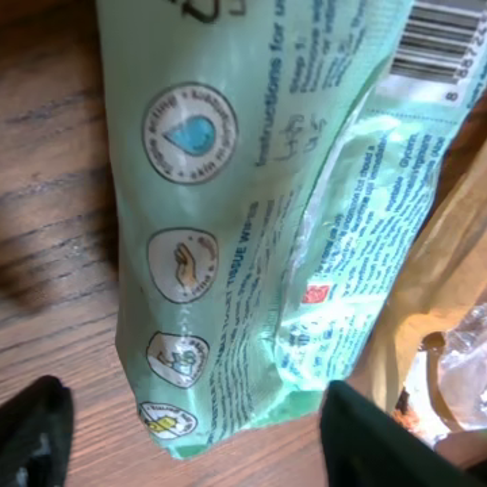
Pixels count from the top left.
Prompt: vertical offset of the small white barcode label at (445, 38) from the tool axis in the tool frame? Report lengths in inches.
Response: Up: 2.8 inches.

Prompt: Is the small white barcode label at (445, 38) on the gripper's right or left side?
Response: Right.

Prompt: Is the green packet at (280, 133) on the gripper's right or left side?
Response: Right.

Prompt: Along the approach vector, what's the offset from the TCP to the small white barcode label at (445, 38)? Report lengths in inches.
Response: 0.3 inches.

